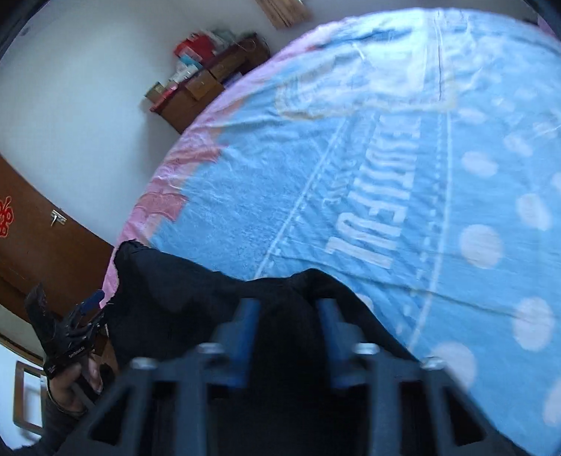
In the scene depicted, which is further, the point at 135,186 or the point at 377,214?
the point at 135,186

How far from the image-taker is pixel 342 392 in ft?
0.192

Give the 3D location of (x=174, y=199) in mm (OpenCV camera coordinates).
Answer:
(-179, -51, 360)

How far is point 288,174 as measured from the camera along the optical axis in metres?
0.227

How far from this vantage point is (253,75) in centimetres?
55.0

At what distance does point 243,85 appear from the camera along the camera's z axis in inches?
20.23

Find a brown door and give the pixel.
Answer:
[34,245]

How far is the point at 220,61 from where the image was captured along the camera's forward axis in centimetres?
155.7

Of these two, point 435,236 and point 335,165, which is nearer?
point 435,236

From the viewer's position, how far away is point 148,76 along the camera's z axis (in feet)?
5.171

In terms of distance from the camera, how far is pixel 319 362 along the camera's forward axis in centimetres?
9.5

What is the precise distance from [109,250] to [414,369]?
1.972 m

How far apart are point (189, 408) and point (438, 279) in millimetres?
129

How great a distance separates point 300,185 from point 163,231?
234mm

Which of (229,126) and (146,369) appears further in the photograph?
(229,126)

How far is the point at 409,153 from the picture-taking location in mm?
160

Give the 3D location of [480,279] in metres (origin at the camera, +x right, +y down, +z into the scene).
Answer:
(0.109, 0.025, 0.087)

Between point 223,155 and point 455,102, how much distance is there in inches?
13.07
